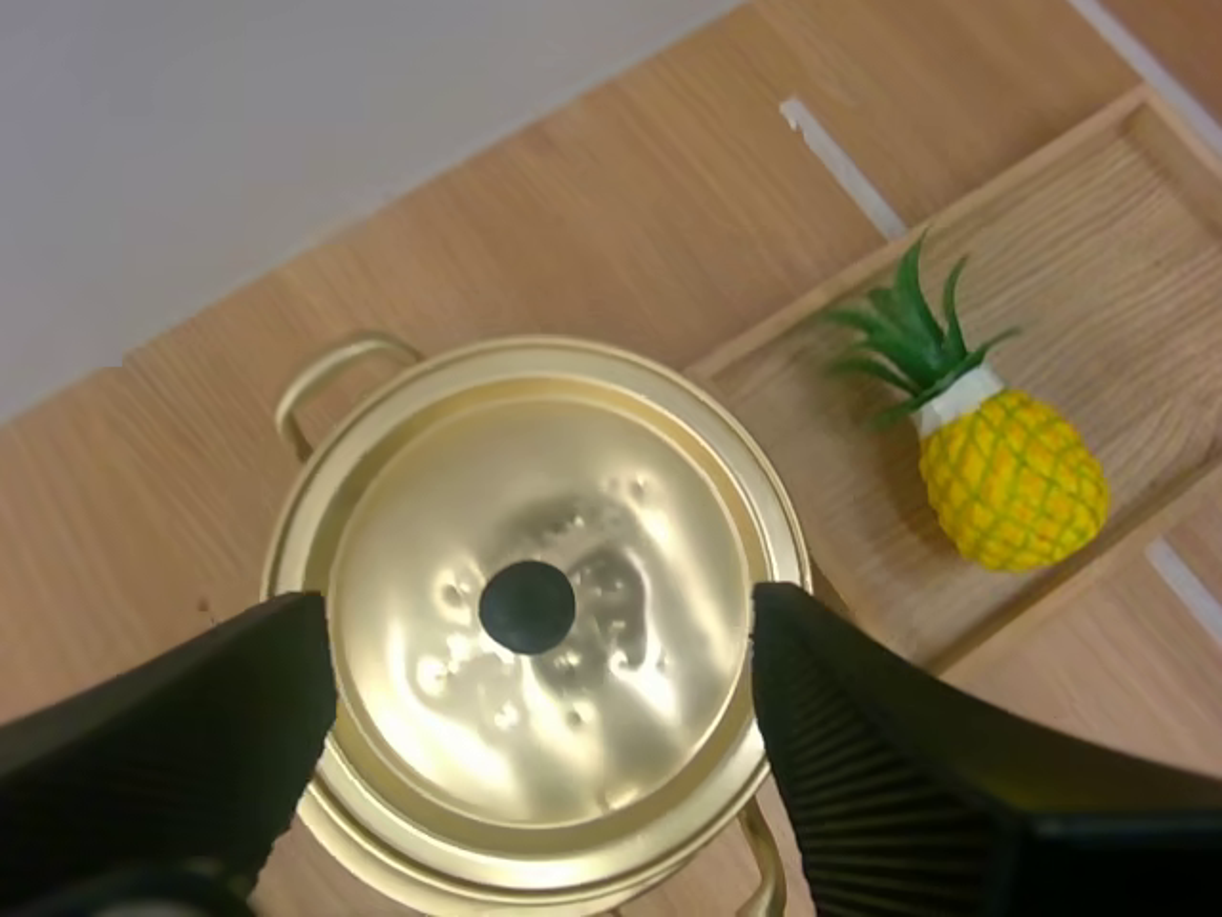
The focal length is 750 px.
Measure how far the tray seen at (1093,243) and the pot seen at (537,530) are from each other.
11.4 inches.
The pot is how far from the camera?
9.4 inches.
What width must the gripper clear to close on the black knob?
1.1 inches.
